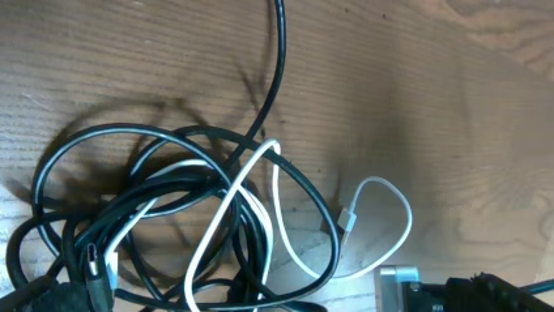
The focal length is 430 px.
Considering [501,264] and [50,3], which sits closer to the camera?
[50,3]

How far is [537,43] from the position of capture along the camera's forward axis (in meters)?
0.491

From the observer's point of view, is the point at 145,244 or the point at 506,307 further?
the point at 145,244

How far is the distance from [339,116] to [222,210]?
12.1 cm

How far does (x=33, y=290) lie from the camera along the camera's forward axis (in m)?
0.082

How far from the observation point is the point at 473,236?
20.97 inches

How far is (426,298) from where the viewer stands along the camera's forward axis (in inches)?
9.48

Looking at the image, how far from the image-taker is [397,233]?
40.6 cm

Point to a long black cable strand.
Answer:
(281, 24)

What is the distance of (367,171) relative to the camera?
34.5 centimetres

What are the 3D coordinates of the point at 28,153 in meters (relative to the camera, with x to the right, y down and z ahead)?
(-0.107, -0.001, 0.179)

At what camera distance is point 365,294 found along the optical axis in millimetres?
399

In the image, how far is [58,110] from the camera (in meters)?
0.182

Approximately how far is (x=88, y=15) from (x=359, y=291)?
1.061 ft

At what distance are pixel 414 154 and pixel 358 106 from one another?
3.97 inches

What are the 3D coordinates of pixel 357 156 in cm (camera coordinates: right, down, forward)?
(6.2, 0.0, 33.0)

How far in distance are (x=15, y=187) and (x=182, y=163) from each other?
0.251ft

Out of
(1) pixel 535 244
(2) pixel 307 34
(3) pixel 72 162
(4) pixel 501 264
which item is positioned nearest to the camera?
(3) pixel 72 162
